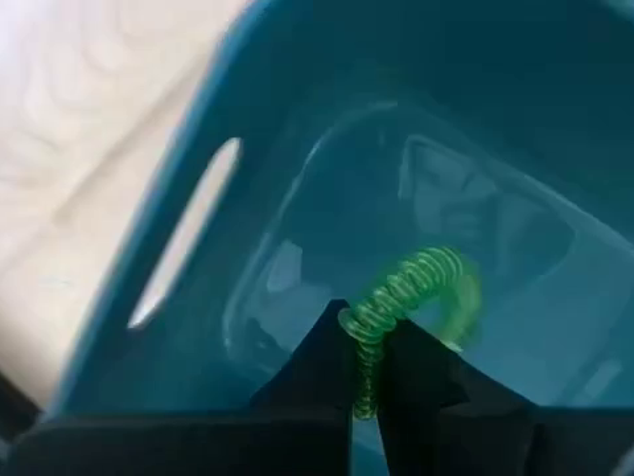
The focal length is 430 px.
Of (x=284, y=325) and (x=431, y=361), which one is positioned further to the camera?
(x=284, y=325)

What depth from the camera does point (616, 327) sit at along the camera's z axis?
14.6cm

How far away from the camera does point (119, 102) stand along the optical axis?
14.2 cm

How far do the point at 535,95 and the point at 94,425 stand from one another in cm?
14.4

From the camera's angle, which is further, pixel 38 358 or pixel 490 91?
pixel 38 358

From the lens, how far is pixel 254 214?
0.486ft

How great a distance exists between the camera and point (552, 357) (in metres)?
0.149

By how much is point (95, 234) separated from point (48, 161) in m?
0.029

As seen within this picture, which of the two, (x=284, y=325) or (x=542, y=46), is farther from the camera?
(x=284, y=325)

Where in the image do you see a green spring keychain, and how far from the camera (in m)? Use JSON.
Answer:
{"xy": [420, 294], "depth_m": 0.095}

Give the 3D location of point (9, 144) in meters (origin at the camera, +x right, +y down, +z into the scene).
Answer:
(-0.106, -0.032, 0.146)

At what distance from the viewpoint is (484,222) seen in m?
0.143

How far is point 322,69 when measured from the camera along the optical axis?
0.134 metres

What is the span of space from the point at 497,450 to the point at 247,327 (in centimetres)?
12.2

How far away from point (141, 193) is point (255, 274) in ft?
0.157

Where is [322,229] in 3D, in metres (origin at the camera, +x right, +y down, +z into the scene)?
(0.002, -0.003, 0.148)

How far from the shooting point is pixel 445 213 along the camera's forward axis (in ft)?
0.471

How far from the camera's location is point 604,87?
13.1 cm

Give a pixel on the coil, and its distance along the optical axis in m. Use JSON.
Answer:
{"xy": [367, 328], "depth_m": 0.090}
